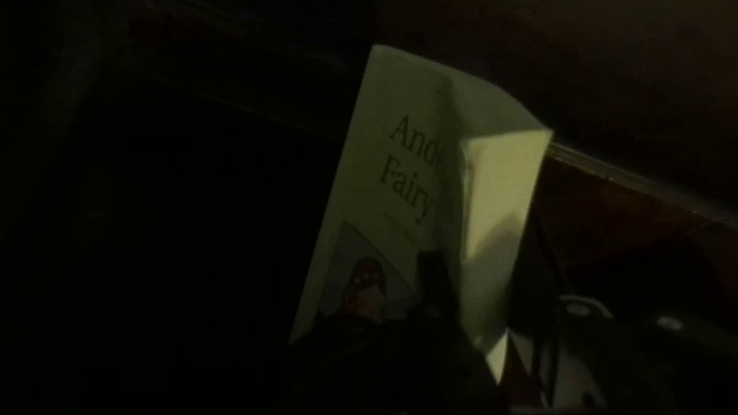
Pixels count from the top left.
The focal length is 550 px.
Q1. Which one is closer to the lens, the point at (467,12) or the point at (546,187), in this image? Reply in plain English.
A1. The point at (467,12), it seems.

Q2. What is the direct line distance between the point at (546,187) and the point at (71,62) in cm? Reply in plain English.
A2. About 23.0 cm, straight-line.

Q3. Depth of the point at (71,62) from the viewer in cm? Reply in plain English.
A3. Around 23.0 cm.

